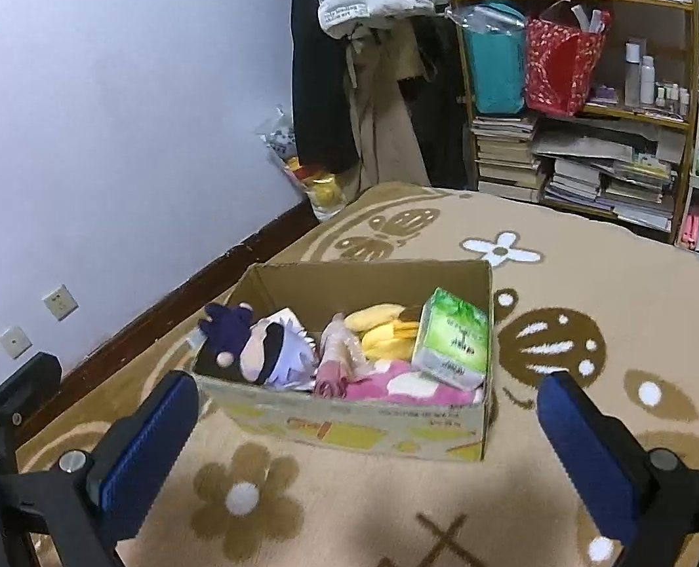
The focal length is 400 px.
Who's closer to the camera, the point at (x=454, y=85) or the pink soft toy located at (x=395, y=386)? Answer: the pink soft toy located at (x=395, y=386)
Tell me which of the point at (x=407, y=230) and the point at (x=82, y=71) is more distant from the lens. Answer: the point at (x=82, y=71)
Tell me the distance from the viewpoint to the point at (x=374, y=36). Give it in centimeters. A rough figure will do. Answer: ~101 centimetres
For the point at (x=200, y=522) and the point at (x=340, y=48), which is farther from the camera? Answer: the point at (x=340, y=48)
